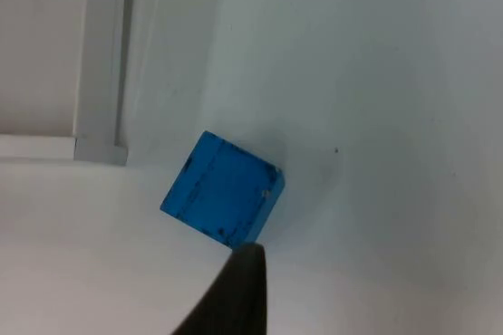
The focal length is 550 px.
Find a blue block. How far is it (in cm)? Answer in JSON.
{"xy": [224, 192], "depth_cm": 29.2}
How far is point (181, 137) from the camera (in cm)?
35.2
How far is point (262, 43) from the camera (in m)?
0.365
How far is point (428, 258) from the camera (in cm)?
32.6
